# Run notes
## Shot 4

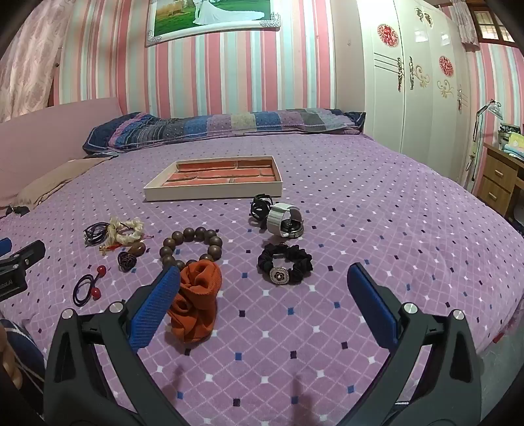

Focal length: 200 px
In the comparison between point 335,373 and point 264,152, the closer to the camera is point 335,373.
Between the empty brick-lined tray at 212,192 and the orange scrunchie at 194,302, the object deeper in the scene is the empty brick-lined tray.
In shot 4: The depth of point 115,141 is 48 inches.
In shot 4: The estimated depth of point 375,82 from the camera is 44 inches.
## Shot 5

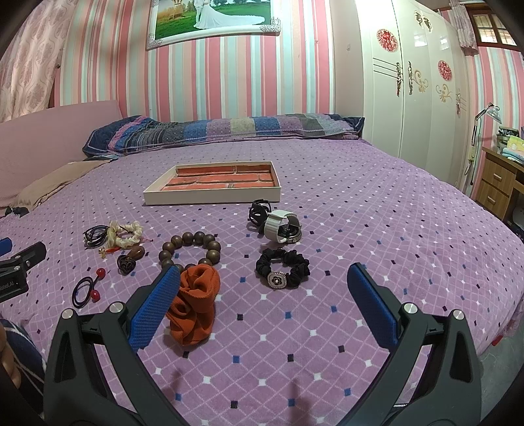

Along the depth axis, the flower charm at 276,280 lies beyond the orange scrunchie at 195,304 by 3 inches.
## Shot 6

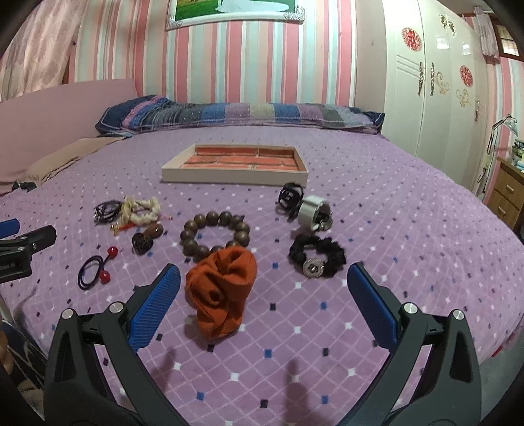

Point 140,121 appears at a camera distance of 48 inches.
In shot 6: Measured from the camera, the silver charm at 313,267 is 8 inches away.
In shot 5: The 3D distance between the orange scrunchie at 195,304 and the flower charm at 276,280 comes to 4 inches.
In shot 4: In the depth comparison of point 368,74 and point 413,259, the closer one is point 413,259.
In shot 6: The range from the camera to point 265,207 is 13 inches.
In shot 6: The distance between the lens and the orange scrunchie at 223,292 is 6 inches.
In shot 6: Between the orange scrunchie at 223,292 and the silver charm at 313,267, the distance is 4 inches.
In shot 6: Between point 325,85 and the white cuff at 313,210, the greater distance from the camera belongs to point 325,85.
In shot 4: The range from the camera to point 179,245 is 12 inches.
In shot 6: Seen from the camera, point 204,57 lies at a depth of 59 inches.
